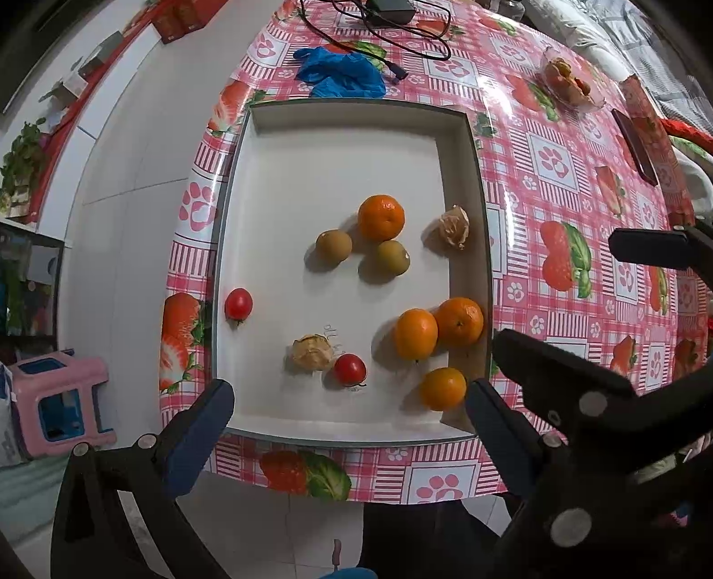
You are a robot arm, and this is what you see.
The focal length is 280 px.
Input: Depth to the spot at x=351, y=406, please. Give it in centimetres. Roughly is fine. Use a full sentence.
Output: The spot at x=351, y=406 has a depth from the camera of 21 centimetres.
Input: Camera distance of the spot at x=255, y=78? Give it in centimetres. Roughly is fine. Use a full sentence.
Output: The spot at x=255, y=78 lies at roughly 24 centimetres from the camera.
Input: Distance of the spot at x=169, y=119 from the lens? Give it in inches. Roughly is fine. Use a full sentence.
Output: From where the picture was taken, the spot at x=169, y=119 is about 33 inches away.
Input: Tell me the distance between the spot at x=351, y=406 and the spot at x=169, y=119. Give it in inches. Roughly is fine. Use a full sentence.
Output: A straight line from the spot at x=351, y=406 to the spot at x=169, y=119 would be 52 inches long.
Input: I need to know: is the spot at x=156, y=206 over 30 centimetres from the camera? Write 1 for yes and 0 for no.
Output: 1
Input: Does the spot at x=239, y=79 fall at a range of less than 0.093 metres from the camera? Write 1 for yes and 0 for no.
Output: 0
